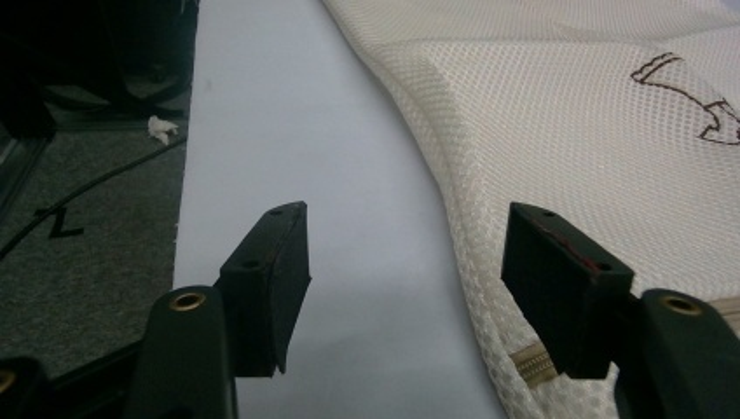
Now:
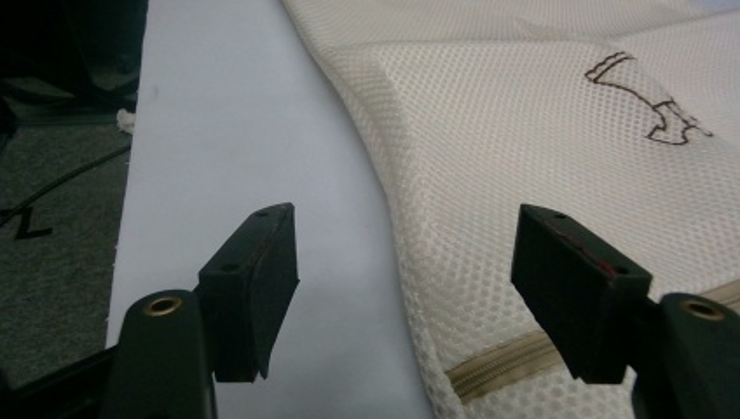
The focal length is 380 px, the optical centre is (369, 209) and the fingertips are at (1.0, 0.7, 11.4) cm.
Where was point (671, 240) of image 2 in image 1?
[733, 237]
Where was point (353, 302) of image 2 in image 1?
[410, 286]
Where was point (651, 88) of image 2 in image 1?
[702, 88]
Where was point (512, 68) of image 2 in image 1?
[557, 67]
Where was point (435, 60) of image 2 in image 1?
[483, 57]
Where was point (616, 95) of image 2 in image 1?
[665, 95]
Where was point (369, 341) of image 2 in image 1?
[427, 323]
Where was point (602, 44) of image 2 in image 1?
[648, 46]
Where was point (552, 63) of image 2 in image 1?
[598, 63]
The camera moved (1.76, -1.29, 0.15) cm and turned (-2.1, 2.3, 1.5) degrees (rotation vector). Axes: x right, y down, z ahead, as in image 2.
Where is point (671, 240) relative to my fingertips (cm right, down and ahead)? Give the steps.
In image 1: (733, 237)
Lens distortion: small
With the camera's turn undone = (733, 237) rotated by (2.1, -2.3, -1.5) degrees = (705, 213)
Parallax in x = 705 − 671 = 34 px
Pixels from centre = 705 − 369 = 336 px
Depth = (focal length × move right − pixels from centre × move ahead) ÷ parallax = (380 × 1.76 − 336 × 0.15) ÷ 34 = (668.8 − 50.4) ÷ 34 = 618.4 ÷ 34 = 18.2 cm
Right of the camera = (x − centre x) × depth ÷ focal length = (671 − 369) × 18.2 ÷ 380 = 14.5 cm
Down from the camera = (y − centre y) × depth ÷ focal length = (240 − 209) × 18.2 ÷ 380 = 1.5 cm
From the fingertips = (right, down, depth) − fingertips = (14.5, 1.5, 18.2) − (1.0, 0.7, 11.4) = (13.5, 0.8, 6.8) cm
Between the fingers? no
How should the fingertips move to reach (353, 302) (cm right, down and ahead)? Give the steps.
In image 1: (410, 286)
Lens distortion: small
With the camera's turn undone = (410, 286) rotated by (2.1, -2.3, -1.5) degrees = (396, 270)
Parallax in x = 396 − 353 = 43 px
Pixels from centre = 396 − 369 = 27 px
Depth = (focal length × move right − pixels from centre × move ahead) ÷ parallax = (380 × 1.76 − 27 × 0.15) ÷ 43 = (668.8 − 4.05) ÷ 43 = 664.75 ÷ 43 = 15.5 cm
Right of the camera = (x − centre x) × depth ÷ focal length = (353 − 369) × 15.5 ÷ 380 = -0.7 cm
Down from the camera = (y − centre y) × depth ÷ focal length = (302 − 209) × 15.5 ÷ 380 = 3.8 cm
From the fingertips = (right, down, depth) − fingertips = (-0.7, 3.8, 15.5) − (1.0, 0.7, 11.4) = (-1.7, 3.1, 4.1) cm
Between the fingers? no
